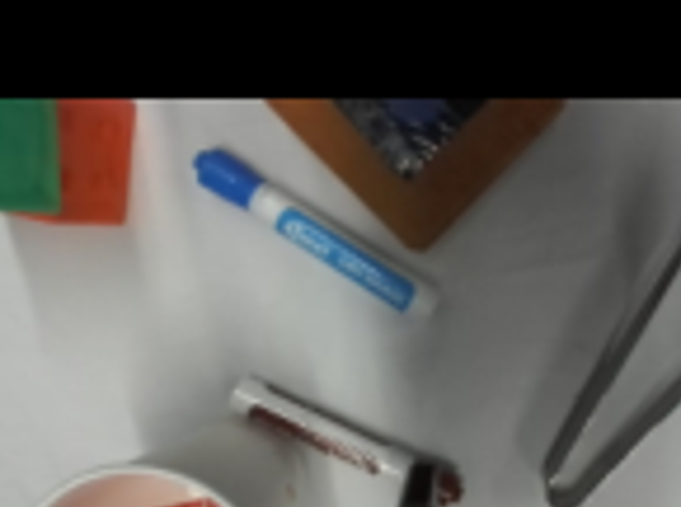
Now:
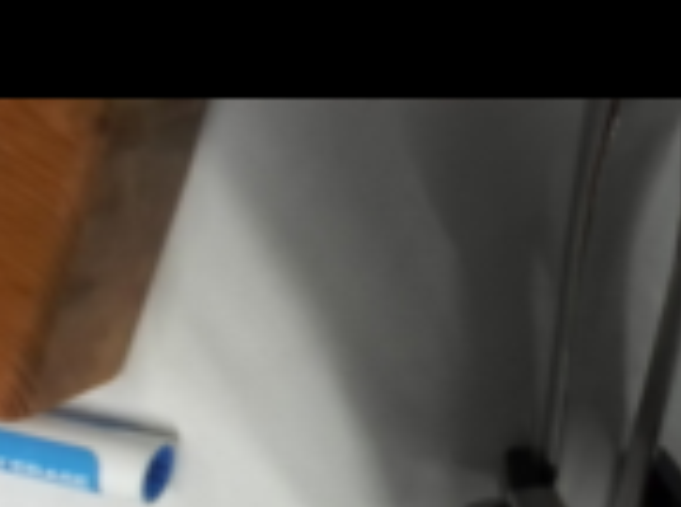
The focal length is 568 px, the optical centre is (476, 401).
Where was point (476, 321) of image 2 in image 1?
[622, 286]
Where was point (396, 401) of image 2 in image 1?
[566, 314]
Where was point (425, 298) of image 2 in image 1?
[602, 265]
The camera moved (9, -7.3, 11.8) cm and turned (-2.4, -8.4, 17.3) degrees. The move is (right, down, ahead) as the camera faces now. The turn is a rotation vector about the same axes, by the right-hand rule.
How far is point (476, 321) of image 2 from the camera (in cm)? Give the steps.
Same point in image 1: (622, 286)
Lens distortion: small
Without the rotation = (622, 286) rotated by (2.4, 8.4, -17.3) degrees = (668, 202)
Parallax in x = 668 − 476 = 192 px
Pixels from centre = 668 − 476 = 192 px
Depth = (focal length × move right − pixels from centre × move ahead) ÷ parallax = (568 × 9 − 192 × 11.8) ÷ 192 = (5112 − 2265.6) ÷ 192 = 2846.4 ÷ 192 = 14.8 cm
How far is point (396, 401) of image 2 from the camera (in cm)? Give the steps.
Same point in image 1: (566, 314)
Lens distortion: small
Without the rotation = (566, 314) rotated by (2.4, 8.4, -17.3) degrees = (619, 250)
Parallax in x = 619 − 396 = 223 px
Pixels from centre = 619 − 476 = 143 px
Depth = (focal length × move right − pixels from centre × move ahead) ÷ parallax = (568 × 9 − 143 × 11.8) ÷ 223 = (5112 − 1687.4) ÷ 223 = 3424.6 ÷ 223 = 15.4 cm
